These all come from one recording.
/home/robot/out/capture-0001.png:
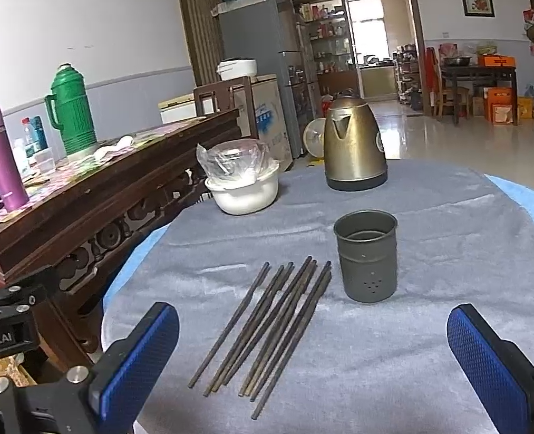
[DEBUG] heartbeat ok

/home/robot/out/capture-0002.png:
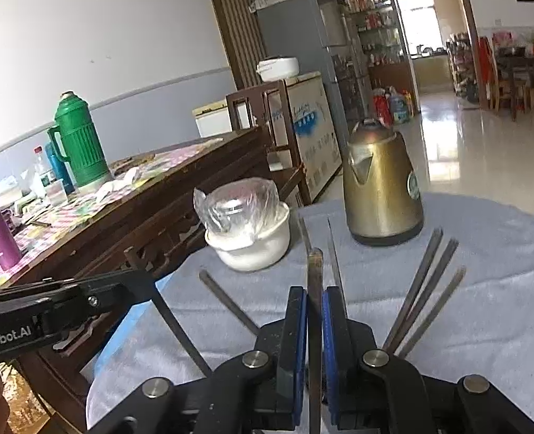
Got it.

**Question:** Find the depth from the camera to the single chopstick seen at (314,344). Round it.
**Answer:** ~4 inches

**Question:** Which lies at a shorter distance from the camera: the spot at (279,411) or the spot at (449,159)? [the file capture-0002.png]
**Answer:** the spot at (279,411)

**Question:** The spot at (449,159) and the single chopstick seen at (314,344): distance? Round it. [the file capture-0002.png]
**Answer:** ~109 inches

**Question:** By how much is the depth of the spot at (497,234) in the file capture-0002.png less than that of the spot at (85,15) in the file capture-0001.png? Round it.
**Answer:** 40 inches

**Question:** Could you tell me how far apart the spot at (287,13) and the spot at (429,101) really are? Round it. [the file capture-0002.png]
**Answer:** ~109 inches

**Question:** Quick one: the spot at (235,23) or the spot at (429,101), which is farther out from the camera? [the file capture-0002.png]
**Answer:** the spot at (429,101)

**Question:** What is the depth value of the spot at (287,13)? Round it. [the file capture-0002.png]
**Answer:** ~103 inches

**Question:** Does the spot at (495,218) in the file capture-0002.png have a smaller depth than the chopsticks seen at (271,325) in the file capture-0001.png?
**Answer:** no

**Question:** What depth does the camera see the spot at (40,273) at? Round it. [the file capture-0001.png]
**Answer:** ~6 inches

